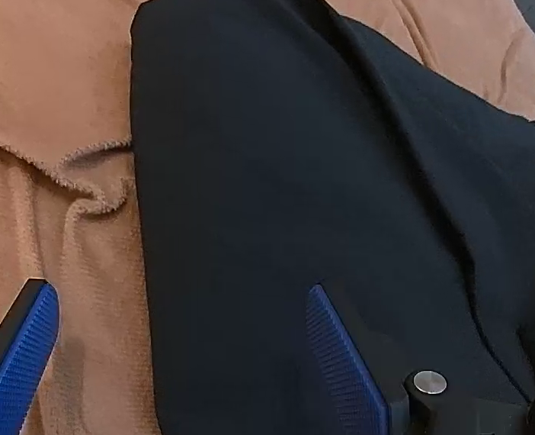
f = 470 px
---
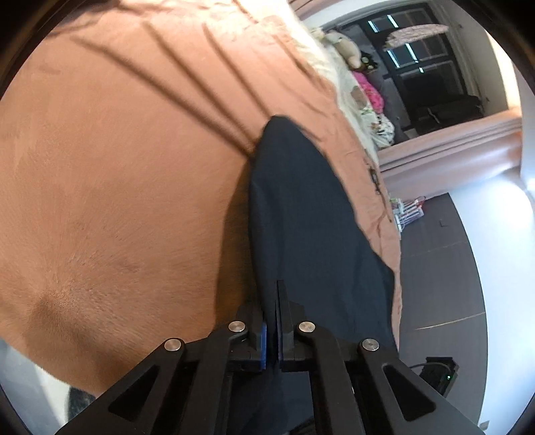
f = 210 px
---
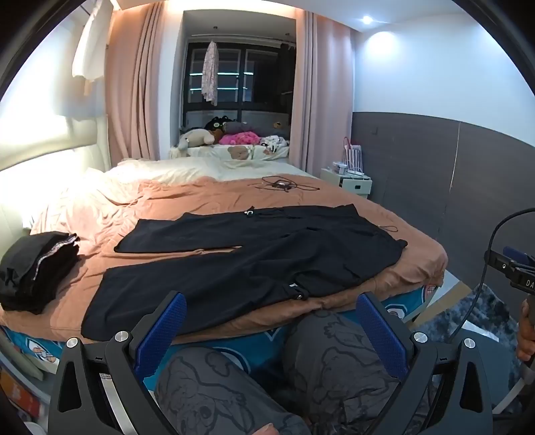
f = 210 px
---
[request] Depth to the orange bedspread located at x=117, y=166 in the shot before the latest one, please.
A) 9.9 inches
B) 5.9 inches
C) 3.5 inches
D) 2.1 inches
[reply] C
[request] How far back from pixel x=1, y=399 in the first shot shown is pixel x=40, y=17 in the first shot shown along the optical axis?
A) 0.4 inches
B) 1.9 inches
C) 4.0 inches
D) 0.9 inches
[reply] C
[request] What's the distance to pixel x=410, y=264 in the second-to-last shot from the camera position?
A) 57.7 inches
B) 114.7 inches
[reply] A
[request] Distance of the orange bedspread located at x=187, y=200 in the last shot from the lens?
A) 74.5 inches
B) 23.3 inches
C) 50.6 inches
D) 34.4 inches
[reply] D
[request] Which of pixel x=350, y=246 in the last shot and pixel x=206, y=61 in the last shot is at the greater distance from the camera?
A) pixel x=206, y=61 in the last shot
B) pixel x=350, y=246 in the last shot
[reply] A
